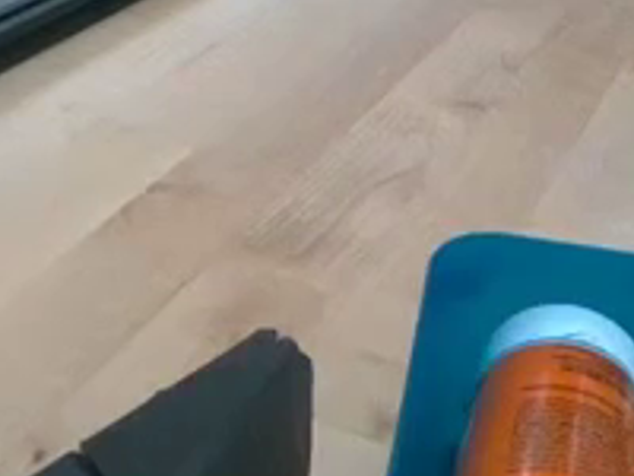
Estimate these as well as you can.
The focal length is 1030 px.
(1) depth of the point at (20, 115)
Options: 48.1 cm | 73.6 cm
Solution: 48.1 cm
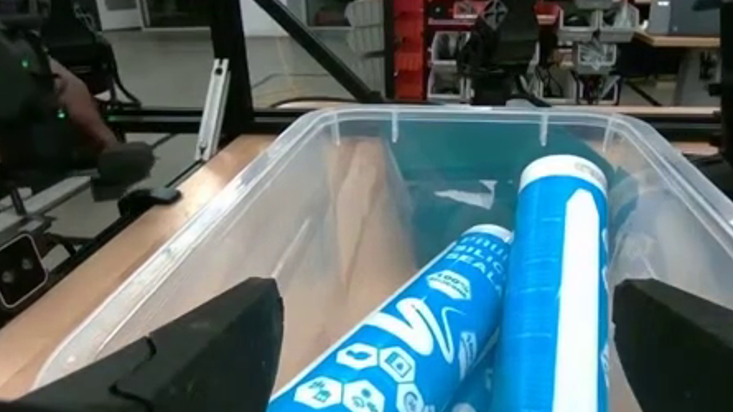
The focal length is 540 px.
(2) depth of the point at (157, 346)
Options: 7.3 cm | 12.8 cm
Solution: 7.3 cm
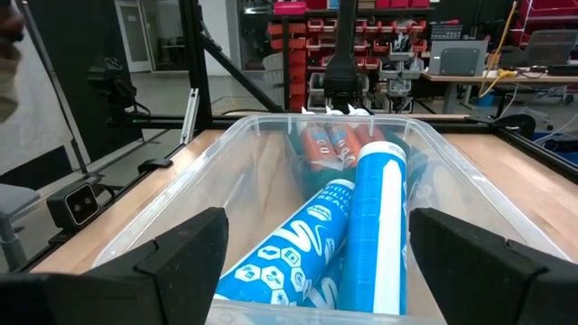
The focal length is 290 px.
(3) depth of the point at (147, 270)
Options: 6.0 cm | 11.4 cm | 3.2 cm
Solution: 6.0 cm
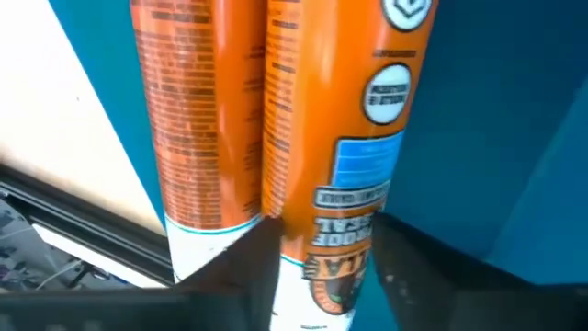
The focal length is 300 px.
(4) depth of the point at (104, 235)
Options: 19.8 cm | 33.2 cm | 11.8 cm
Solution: 33.2 cm
